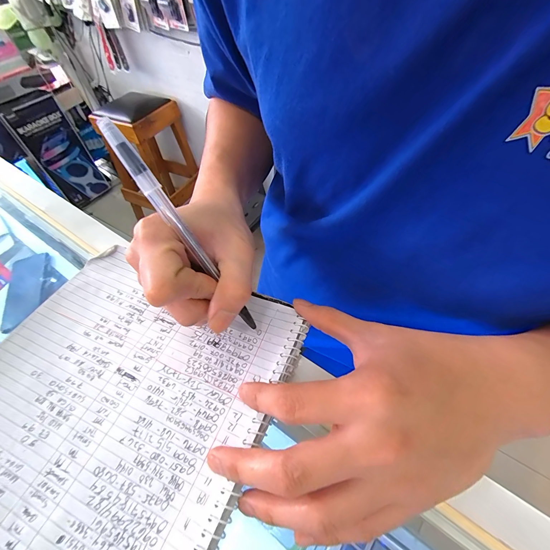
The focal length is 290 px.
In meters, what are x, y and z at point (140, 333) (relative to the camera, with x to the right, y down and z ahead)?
(-0.103, 0.044, 0.219)

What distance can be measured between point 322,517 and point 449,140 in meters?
0.194

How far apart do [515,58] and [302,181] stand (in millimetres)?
143

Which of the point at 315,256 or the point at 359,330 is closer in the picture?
the point at 359,330

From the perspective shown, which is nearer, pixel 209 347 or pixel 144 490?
pixel 144 490

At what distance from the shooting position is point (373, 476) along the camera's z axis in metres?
0.133

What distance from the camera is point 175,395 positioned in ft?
0.625

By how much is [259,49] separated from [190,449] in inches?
10.25

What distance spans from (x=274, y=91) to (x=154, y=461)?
24.9 centimetres

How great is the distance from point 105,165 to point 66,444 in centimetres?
238.4

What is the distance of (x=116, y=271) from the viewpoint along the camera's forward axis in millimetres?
250

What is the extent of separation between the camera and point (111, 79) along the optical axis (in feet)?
4.896

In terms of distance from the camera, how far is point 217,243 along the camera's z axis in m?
0.186

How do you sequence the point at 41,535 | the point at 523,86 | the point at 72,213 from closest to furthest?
the point at 523,86, the point at 41,535, the point at 72,213

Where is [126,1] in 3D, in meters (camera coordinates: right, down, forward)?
(-0.562, -1.035, 1.084)

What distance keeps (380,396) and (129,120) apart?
59.55 inches

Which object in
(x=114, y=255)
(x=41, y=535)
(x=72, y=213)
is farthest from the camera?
(x=72, y=213)

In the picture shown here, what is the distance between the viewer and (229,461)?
150 mm

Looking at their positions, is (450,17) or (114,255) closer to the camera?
(450,17)

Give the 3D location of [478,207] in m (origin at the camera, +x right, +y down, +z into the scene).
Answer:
(0.115, -0.038, 0.162)

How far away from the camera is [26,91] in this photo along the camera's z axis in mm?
1597

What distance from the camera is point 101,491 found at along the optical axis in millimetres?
162

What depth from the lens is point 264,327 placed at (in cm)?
21.5
